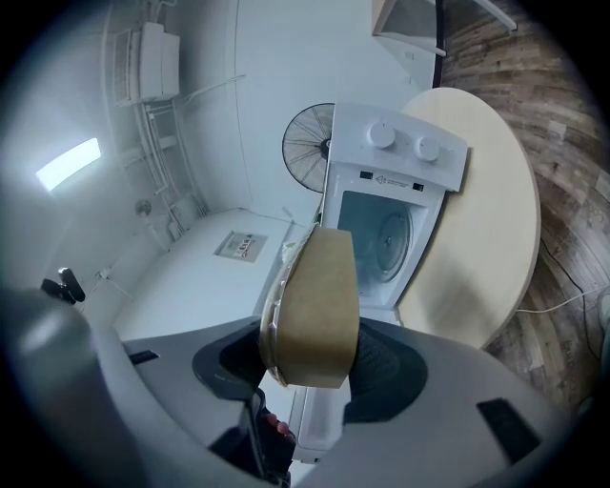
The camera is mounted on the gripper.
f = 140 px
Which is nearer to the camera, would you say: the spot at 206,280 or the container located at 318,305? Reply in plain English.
It looks like the container located at 318,305 is nearer.
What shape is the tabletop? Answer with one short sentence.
The tabletop is rounded.
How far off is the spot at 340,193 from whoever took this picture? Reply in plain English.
The spot at 340,193 sits about 256 mm away.
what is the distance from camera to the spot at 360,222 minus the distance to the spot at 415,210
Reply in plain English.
The spot at 360,222 is 243 mm farther back.
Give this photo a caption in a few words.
Gripper holding a brown object near a white appliance
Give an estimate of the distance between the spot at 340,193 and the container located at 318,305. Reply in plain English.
Roughly 230 mm in a straight line.
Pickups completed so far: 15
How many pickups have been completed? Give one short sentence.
So far, 15 pickups have been completed.
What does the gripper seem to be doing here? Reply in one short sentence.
It seems to be holding a brown, box-like object near a small white appliance on a table.
